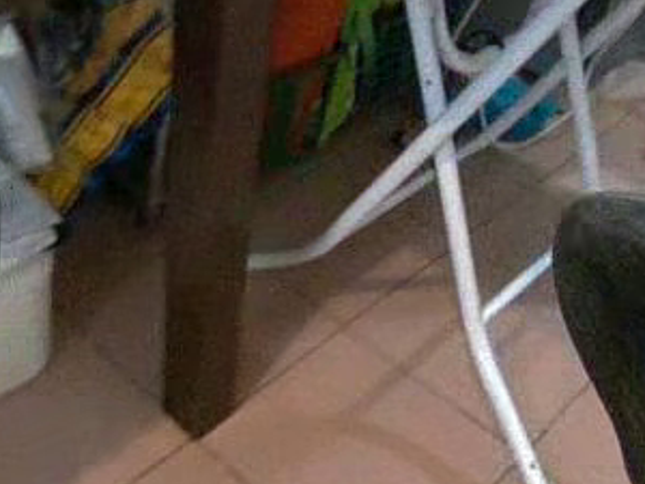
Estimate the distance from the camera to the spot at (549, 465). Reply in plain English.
The range from the camera to the spot at (549, 465) is 110 centimetres.
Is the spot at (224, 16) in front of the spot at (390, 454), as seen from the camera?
yes
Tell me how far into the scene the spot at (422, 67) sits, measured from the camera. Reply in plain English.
The depth at the spot at (422, 67) is 97 centimetres.
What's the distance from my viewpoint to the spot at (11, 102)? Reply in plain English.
The spot at (11, 102) sits 102 centimetres from the camera.
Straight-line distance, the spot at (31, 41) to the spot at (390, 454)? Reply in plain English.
The distance from the spot at (31, 41) to the spot at (390, 454) is 67 centimetres.
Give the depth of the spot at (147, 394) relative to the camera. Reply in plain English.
From the look of it, the spot at (147, 394) is 108 centimetres from the camera.
